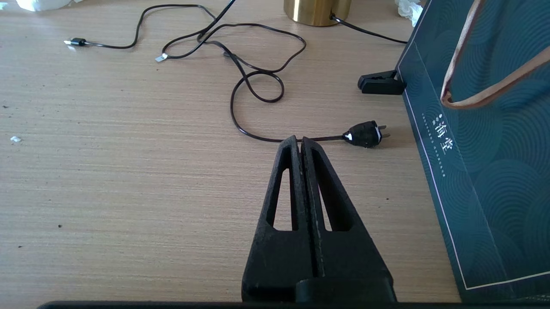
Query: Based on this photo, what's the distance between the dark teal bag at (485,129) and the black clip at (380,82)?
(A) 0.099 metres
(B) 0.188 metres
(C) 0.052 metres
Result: B
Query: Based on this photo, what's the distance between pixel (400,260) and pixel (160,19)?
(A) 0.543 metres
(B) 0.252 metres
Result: A
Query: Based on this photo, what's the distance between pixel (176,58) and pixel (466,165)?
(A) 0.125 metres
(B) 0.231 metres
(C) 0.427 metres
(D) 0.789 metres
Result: C
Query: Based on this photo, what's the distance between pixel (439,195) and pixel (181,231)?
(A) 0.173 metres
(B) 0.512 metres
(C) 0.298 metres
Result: C
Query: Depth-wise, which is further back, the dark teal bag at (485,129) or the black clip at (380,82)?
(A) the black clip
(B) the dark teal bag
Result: A
